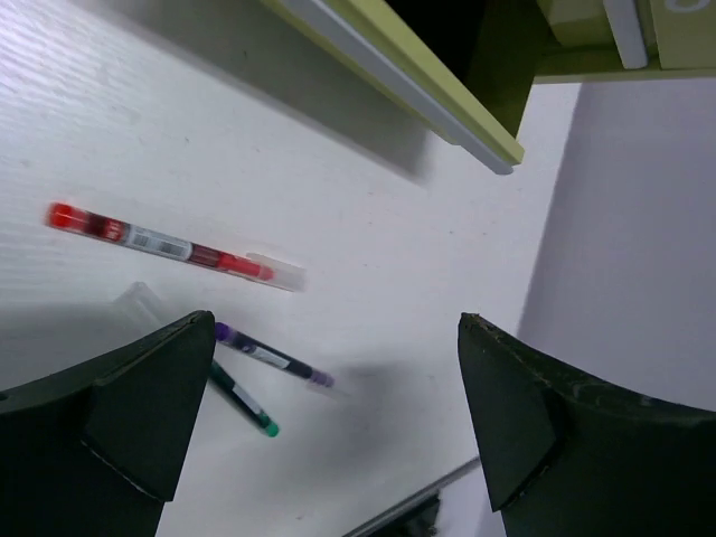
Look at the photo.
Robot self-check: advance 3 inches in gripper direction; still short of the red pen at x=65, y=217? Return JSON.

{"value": false}

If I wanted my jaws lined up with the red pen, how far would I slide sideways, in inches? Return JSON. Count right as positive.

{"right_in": -4}

